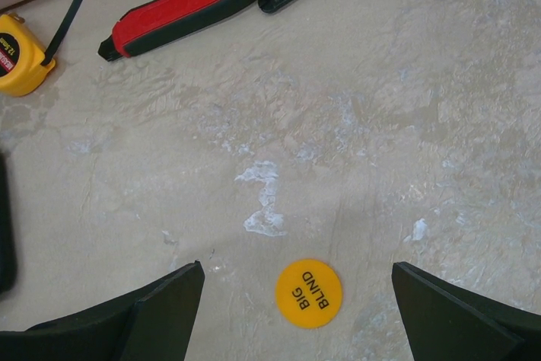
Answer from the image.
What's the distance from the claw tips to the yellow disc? 10.1 cm.
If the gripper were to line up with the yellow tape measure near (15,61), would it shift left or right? Left.
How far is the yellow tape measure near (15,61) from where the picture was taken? 27.0 cm.
